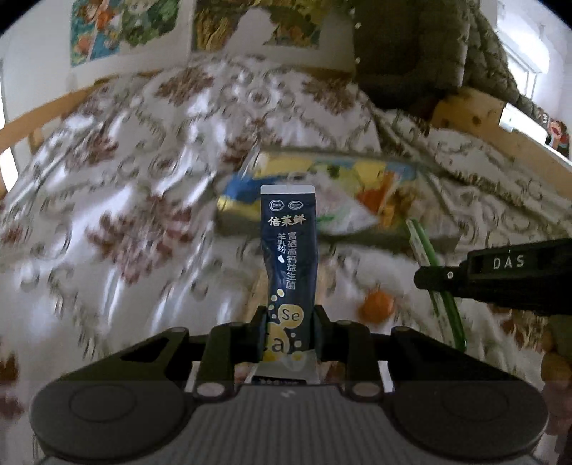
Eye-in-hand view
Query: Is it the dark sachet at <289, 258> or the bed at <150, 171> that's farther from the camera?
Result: The bed.
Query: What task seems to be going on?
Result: Moving small packets, perhaps into a tray
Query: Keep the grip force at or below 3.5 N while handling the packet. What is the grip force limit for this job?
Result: 3.5 N
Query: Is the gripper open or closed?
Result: Closed on a narrow packet
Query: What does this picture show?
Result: A black gripper holds a narrow navy packet above a bed with a patterned white cover, where a tray of colourful items and a small orange object lie.
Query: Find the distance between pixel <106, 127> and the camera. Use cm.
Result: Approx. 45.3 cm.
